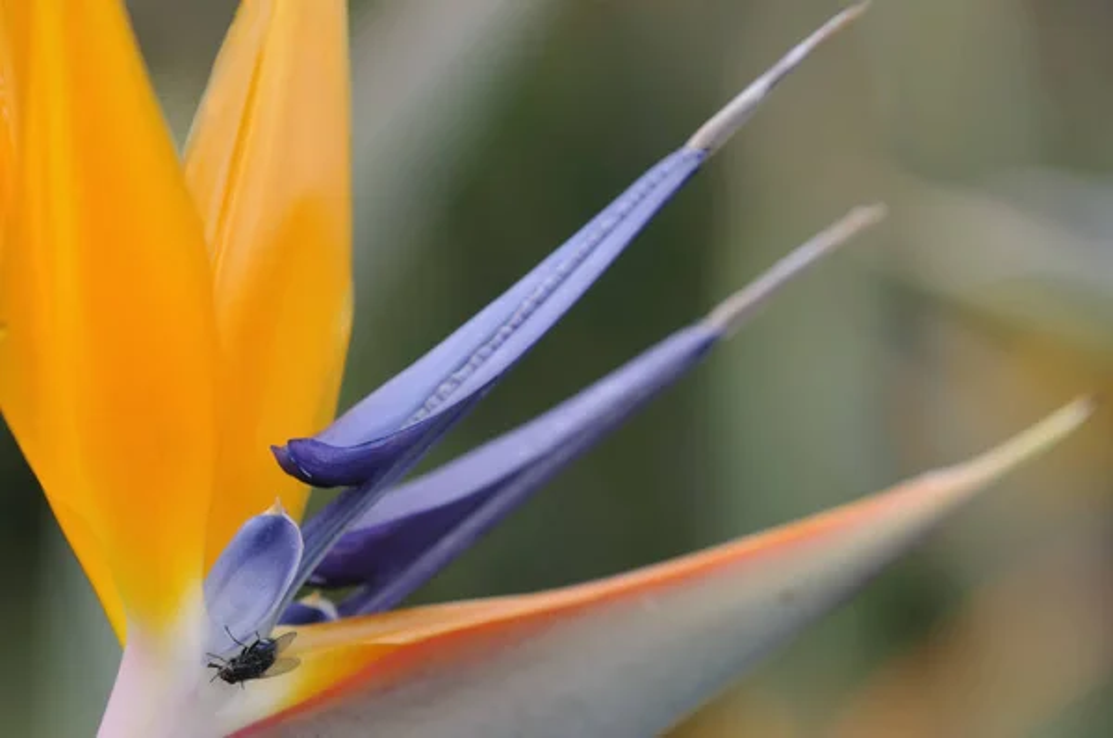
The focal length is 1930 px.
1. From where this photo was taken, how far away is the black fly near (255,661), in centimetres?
18 cm
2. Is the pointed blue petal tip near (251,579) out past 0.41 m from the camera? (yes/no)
no
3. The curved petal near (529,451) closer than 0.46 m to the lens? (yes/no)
yes
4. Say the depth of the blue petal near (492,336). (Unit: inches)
7 in
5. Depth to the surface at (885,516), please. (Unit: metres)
0.18 m
